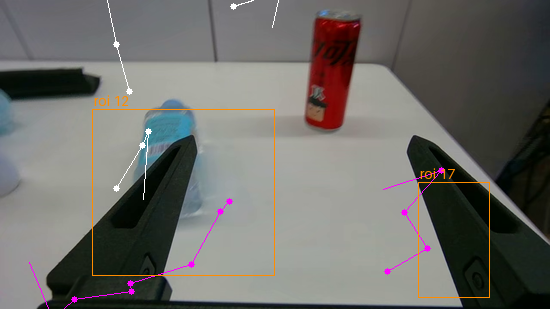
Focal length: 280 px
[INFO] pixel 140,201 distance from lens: 9.1 cm.
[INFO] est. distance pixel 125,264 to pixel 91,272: 0.8 cm.
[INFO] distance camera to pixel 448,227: 9.3 cm.
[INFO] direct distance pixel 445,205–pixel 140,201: 10.6 cm.
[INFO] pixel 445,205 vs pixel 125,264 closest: Pixel 125,264.
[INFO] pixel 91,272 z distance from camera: 6.5 cm.
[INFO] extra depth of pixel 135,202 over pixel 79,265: 2.3 cm.
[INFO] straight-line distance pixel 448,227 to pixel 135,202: 10.7 cm.
